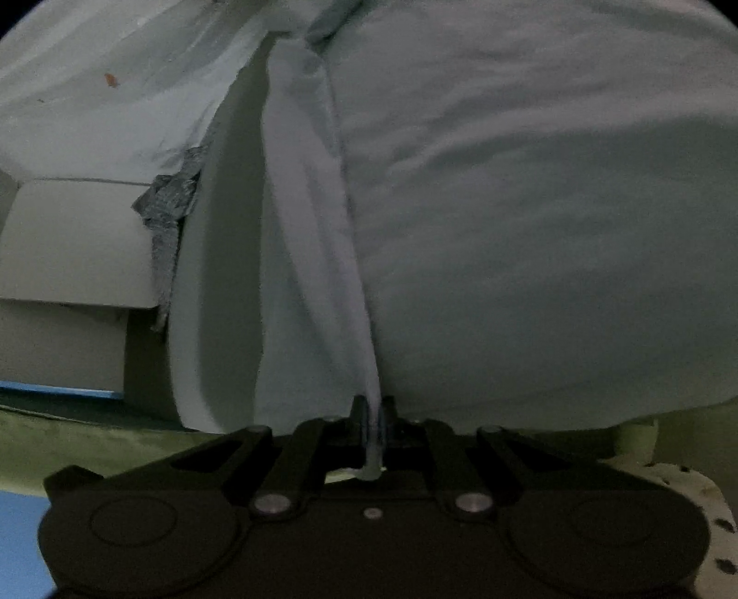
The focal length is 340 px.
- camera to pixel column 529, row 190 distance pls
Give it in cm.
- 11.7 cm
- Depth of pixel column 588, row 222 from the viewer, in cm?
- 9.9 cm
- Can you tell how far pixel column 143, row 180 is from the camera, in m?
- 0.781 m
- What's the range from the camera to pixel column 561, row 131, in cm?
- 10.5 cm
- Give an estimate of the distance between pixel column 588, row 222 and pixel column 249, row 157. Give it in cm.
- 40.4 cm
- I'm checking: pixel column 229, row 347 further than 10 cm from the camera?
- yes
